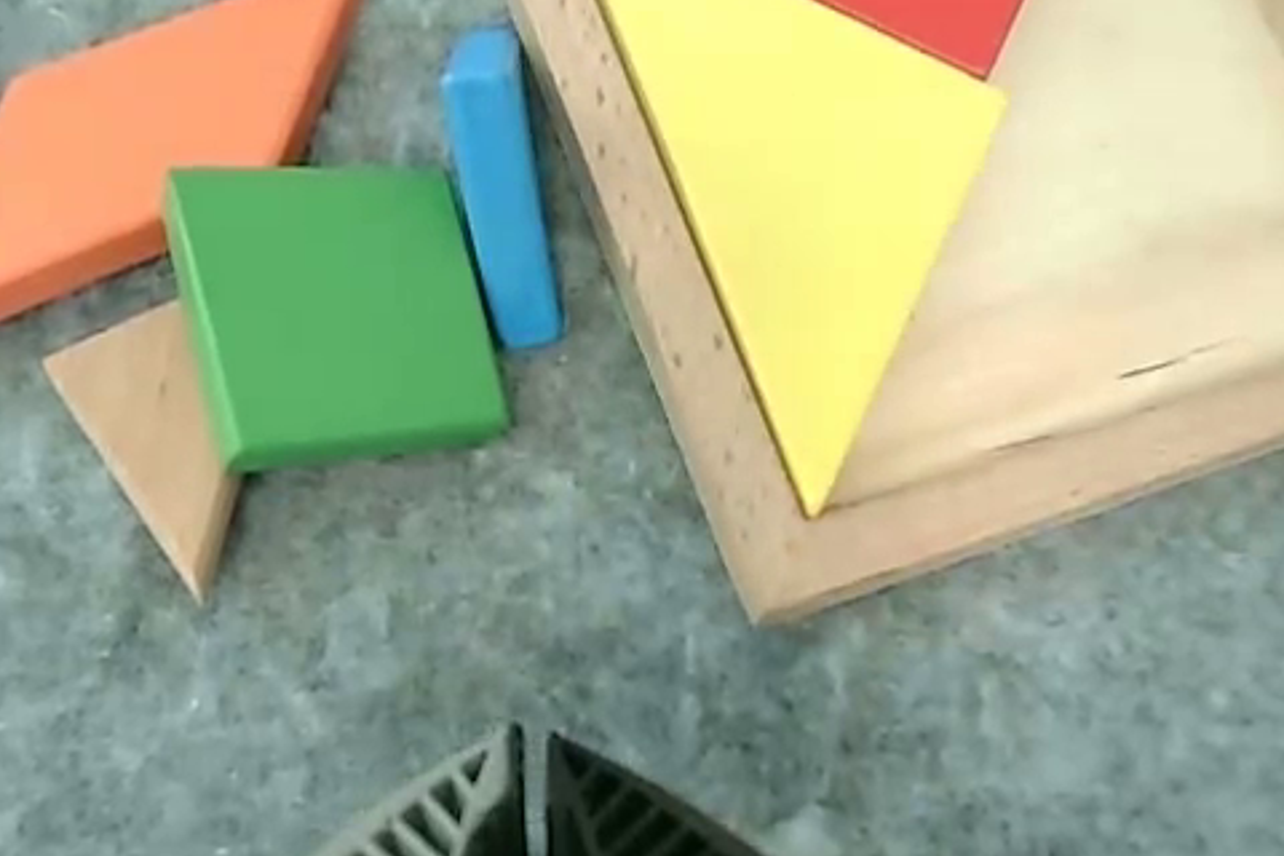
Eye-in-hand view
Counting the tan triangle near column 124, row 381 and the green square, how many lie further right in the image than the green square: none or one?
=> None.
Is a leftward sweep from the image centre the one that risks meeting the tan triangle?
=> Yes.
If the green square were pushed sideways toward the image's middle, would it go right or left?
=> Right.
